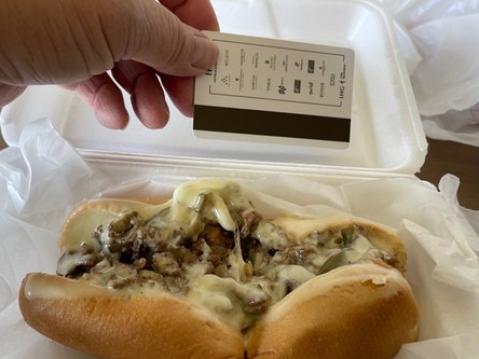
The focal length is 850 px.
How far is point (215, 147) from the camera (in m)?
0.564
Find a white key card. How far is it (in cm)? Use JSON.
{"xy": [275, 92], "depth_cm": 47.3}
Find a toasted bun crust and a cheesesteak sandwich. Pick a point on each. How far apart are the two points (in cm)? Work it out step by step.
Toasted bun crust: pixel (217, 348), depth ~ 41.7 cm
Cheesesteak sandwich: pixel (223, 289), depth ~ 43.1 cm
Difference in the image plane ~ 2.8 cm
Depth difference = 43.1 - 41.7 = 1.4 cm
Total distance = sqrt(difference in the image plane**2 + depth difference**2) = sqrt(2.8**2 + 1.4**2) = 3.1 cm
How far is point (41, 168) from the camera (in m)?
0.505
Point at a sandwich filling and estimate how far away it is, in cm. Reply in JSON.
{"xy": [213, 251], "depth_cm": 45.5}
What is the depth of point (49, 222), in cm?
49.7
